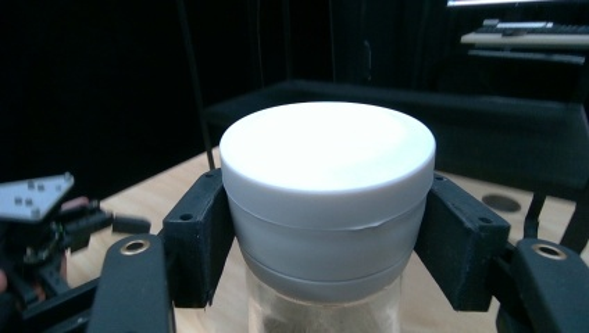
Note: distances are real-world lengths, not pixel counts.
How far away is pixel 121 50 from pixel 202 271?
1.202 metres

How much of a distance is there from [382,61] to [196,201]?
1830 millimetres

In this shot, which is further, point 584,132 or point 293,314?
point 584,132

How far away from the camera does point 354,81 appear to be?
1.529m

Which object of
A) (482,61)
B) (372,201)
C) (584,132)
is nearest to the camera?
(372,201)

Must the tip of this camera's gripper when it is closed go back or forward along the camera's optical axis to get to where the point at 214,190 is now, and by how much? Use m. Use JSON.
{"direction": "back", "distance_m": 0.031}

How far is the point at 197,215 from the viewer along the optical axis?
0.230 ft

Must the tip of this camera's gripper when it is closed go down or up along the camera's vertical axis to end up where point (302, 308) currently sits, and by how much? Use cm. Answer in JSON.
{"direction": "down", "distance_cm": 3.1}

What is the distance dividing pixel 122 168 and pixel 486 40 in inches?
59.18

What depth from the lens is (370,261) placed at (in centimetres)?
7.1

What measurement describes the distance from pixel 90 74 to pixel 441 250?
118.9 cm

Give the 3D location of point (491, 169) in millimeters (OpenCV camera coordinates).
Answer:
(134, 3, 205)

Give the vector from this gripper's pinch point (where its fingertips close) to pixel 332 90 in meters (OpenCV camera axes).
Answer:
(0.046, -0.114, 0.317)

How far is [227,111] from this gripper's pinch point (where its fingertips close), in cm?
28.1

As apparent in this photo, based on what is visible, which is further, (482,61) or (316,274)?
(482,61)

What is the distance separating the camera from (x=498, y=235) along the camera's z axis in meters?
0.067

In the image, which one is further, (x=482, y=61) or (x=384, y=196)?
(x=482, y=61)

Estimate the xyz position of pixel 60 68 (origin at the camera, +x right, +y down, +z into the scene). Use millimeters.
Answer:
(-715, -299, 917)

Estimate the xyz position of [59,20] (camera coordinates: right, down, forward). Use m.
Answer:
(-0.699, -0.436, 0.893)

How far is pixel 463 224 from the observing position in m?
0.071

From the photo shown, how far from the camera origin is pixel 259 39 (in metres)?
1.377

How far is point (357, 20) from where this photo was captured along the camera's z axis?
141.3cm

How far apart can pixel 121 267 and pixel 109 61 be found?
118.4cm

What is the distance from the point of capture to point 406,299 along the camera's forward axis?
0.866ft

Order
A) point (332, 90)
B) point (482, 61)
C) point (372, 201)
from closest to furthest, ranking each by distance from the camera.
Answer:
point (372, 201), point (332, 90), point (482, 61)

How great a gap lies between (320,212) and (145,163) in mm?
1257

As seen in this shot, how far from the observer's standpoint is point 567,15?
4.164 feet
